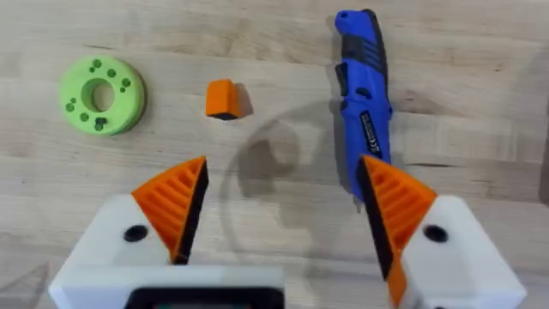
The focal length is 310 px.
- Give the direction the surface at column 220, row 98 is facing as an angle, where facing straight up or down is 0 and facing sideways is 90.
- 42 deg
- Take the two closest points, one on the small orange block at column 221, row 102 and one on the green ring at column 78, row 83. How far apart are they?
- 9.2 cm
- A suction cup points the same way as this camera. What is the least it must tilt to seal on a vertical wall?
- 86 deg
